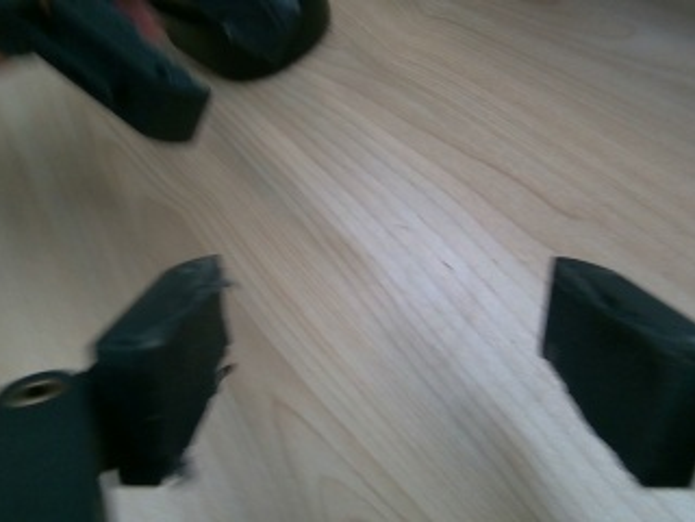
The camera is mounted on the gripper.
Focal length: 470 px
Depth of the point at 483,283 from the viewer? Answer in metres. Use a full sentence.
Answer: The point at 483,283 sits 0.171 m from the camera.
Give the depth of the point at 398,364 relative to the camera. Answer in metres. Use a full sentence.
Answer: From the lens, the point at 398,364 is about 0.164 m away.
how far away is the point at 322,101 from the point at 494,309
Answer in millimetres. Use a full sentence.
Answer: As the crow flies, the point at 494,309 to the point at 322,101 is 139 mm.
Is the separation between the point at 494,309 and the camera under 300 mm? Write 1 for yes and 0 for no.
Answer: 1
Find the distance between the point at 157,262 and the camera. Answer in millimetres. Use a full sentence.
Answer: The range from the camera to the point at 157,262 is 213 mm.
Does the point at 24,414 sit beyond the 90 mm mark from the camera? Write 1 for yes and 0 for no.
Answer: 0
